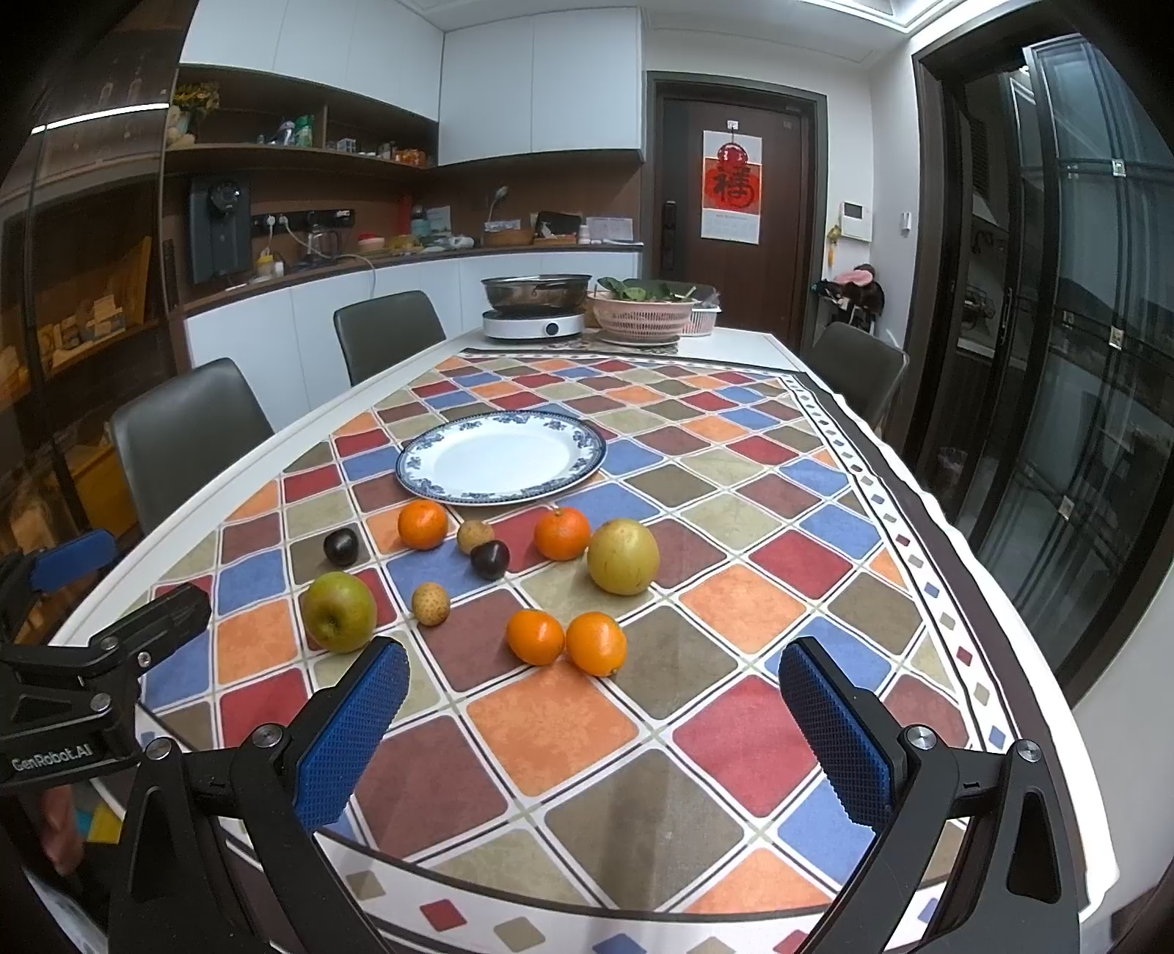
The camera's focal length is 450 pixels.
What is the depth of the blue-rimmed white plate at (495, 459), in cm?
46.3
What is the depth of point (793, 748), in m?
0.195
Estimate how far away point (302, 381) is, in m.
1.121
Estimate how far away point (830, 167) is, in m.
1.644
